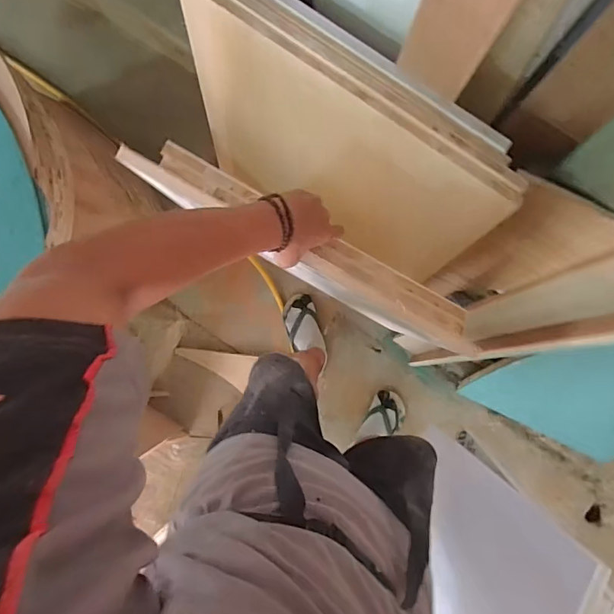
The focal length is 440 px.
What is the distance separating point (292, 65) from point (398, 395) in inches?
41.70

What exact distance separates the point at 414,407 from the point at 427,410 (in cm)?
4.4

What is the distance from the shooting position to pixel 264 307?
1401 mm

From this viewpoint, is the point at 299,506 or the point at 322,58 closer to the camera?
the point at 299,506

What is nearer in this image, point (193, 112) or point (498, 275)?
point (498, 275)

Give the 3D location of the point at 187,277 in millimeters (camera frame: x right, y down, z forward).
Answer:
(-108, -26, 401)

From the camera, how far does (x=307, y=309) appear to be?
1.377 metres

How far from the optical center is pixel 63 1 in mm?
1237

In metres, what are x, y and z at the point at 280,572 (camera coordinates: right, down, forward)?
(-0.019, 0.192, 0.319)

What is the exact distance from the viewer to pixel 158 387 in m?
1.496

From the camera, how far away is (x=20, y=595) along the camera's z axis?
10.6 cm

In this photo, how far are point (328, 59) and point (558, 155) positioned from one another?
0.417 metres

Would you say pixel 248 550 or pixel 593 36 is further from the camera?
pixel 593 36

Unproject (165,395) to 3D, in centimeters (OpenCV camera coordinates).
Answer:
(-47.7, 30.0, 150.1)

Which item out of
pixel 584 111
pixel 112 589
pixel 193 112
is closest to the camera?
pixel 112 589

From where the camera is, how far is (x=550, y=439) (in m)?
1.379

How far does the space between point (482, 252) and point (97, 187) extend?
2.956ft

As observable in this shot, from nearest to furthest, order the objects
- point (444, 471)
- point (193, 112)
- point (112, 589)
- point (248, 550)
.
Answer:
point (112, 589), point (248, 550), point (444, 471), point (193, 112)

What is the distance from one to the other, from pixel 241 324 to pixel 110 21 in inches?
36.57

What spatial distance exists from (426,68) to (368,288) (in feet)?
1.068

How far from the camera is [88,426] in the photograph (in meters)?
0.177

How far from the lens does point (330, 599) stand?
31.3 cm

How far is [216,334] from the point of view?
1476 mm
